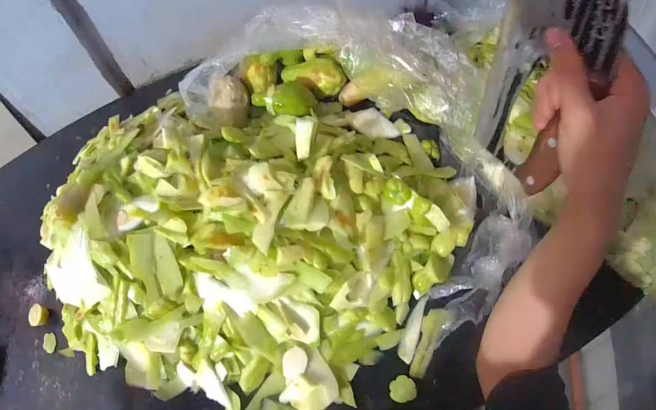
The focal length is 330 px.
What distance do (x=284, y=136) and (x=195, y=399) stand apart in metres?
0.385

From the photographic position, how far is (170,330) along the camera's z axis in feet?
1.113

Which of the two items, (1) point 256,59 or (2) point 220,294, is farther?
(1) point 256,59

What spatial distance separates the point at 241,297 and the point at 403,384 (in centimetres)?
21.9

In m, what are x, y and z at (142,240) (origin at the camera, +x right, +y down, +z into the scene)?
(-0.214, 0.039, 0.339)

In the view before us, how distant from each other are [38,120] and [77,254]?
1.144m

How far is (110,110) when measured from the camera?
59.9 centimetres

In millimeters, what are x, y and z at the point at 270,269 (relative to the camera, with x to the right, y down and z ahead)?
(-63, 71, 360)

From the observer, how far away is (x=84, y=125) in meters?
0.577

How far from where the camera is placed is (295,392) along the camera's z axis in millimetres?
340

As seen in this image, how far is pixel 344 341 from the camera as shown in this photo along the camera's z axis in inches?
14.65

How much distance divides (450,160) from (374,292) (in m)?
0.247

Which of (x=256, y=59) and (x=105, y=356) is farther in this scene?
(x=256, y=59)

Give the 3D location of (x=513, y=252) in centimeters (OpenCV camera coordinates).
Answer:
(23.1, 5.2, 36.1)

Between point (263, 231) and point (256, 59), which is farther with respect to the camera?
point (256, 59)

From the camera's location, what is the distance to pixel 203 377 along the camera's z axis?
34.5 centimetres

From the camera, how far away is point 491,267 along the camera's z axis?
1.178ft

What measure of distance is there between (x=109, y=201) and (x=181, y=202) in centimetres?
9.9

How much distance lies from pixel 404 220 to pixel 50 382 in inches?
24.11

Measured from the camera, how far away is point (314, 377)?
1.125ft

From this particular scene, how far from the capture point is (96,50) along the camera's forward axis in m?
0.949
